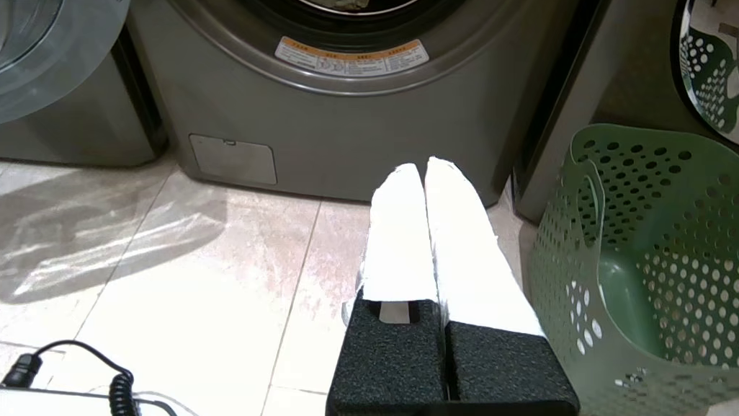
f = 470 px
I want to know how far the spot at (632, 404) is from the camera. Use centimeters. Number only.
66.0
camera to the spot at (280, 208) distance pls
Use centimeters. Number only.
99.3
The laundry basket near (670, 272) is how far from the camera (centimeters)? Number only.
81.2
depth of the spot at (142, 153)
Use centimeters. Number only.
101.4
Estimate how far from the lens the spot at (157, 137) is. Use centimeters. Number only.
101.7
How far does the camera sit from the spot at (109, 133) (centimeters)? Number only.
95.7
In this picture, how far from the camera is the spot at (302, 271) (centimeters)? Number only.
90.4
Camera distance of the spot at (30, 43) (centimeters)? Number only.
61.3
